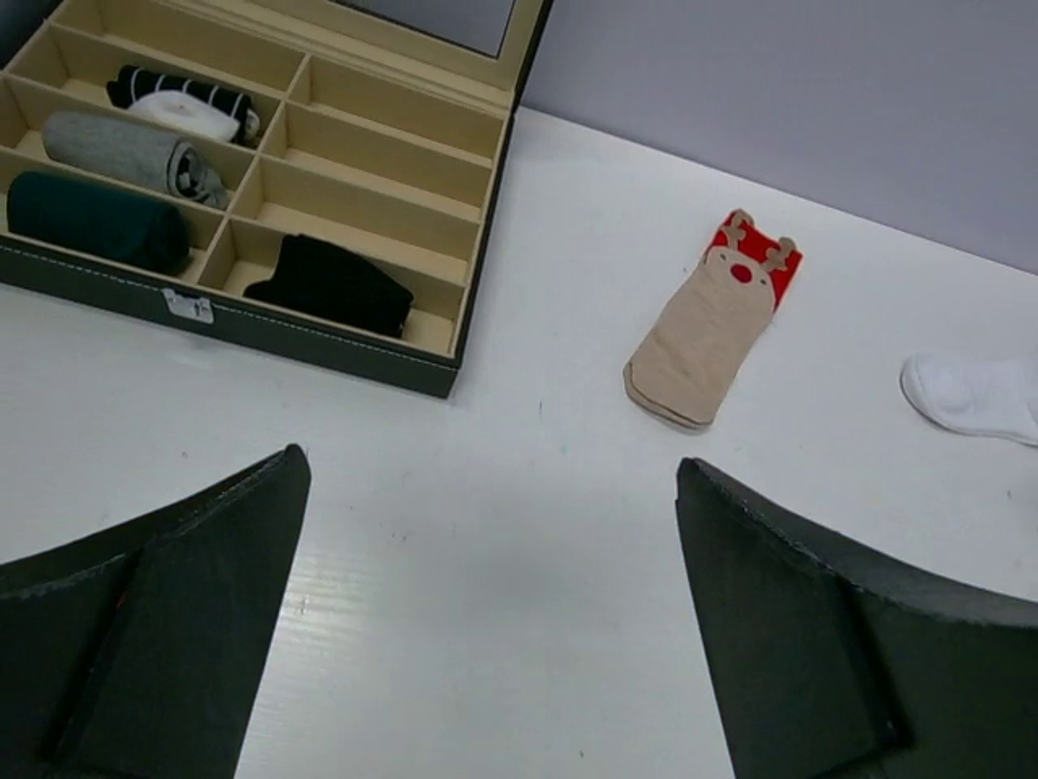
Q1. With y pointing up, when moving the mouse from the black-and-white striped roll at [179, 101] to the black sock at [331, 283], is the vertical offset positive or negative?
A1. negative

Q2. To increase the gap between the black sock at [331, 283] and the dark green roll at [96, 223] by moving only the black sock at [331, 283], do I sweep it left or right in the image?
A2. right

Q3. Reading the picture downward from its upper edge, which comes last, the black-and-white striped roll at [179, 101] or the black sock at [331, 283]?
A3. the black sock

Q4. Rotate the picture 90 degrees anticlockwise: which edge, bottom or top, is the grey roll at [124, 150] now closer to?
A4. bottom

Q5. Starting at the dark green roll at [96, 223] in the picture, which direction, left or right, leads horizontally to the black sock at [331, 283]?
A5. right

